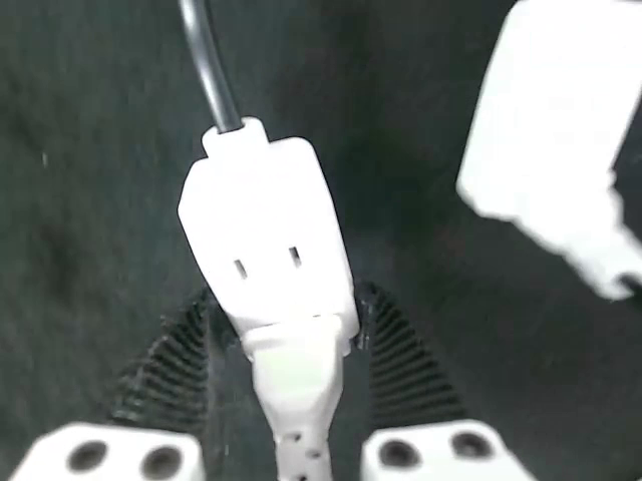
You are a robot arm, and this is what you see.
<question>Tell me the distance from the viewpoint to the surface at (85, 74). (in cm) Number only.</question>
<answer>12.1</answer>
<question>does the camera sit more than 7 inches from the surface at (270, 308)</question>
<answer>No</answer>
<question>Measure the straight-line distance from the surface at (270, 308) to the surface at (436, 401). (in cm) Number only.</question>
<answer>4.2</answer>
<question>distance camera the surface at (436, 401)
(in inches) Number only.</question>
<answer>3.4</answer>
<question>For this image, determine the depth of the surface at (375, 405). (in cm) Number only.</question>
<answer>8.8</answer>
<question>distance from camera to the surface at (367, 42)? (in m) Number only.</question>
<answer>0.116</answer>
